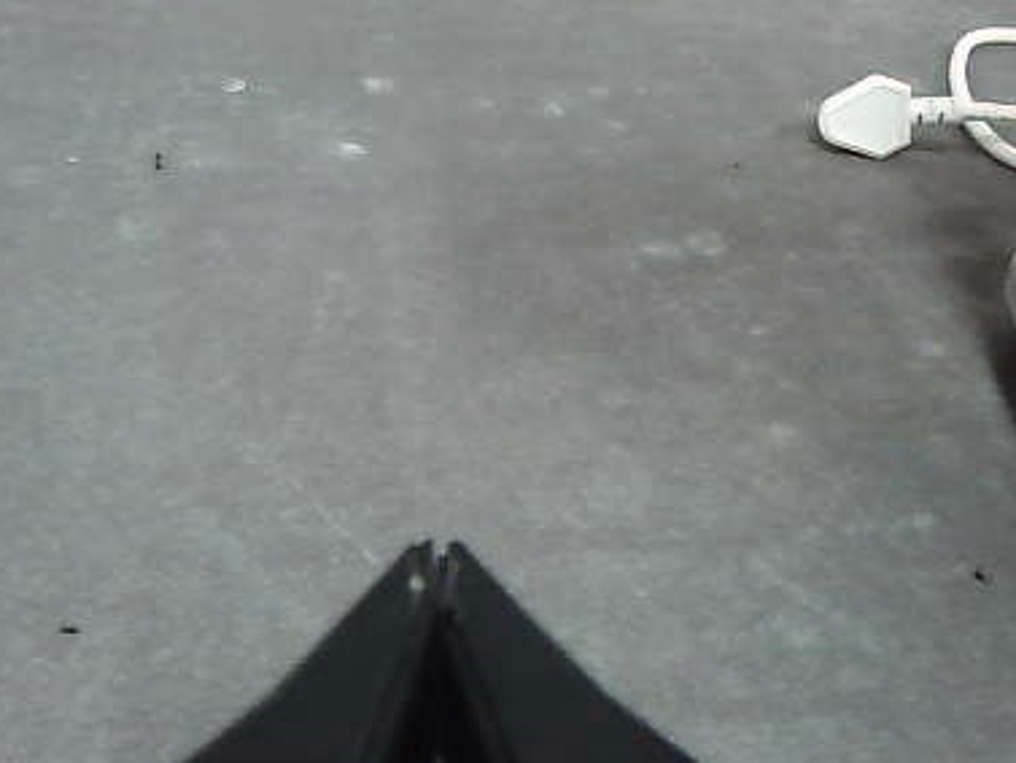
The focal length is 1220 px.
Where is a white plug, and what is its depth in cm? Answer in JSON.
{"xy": [874, 117], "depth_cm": 50.4}
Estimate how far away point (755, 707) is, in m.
0.26
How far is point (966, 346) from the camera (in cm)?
38.6
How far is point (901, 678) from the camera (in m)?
0.27
